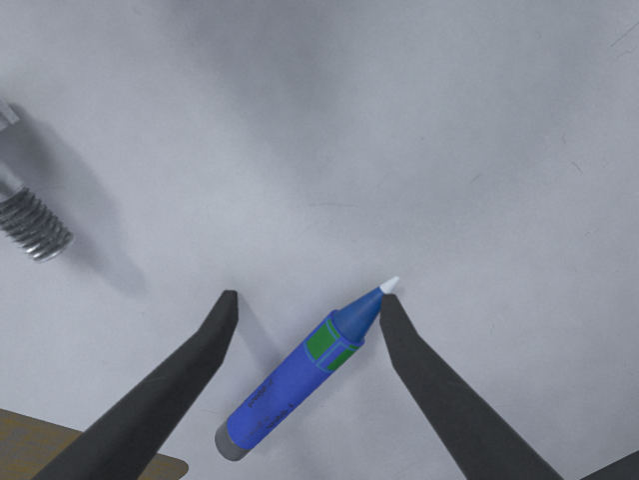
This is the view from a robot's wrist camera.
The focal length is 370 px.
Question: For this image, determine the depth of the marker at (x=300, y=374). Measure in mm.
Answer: 147mm

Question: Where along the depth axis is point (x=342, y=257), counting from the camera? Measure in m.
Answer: 0.139m

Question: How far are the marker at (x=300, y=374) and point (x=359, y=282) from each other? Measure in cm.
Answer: 4.4cm

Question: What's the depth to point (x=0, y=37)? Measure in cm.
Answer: 8.4cm

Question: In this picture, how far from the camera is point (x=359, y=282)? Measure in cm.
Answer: 14.8cm

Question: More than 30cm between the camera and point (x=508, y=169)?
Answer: no

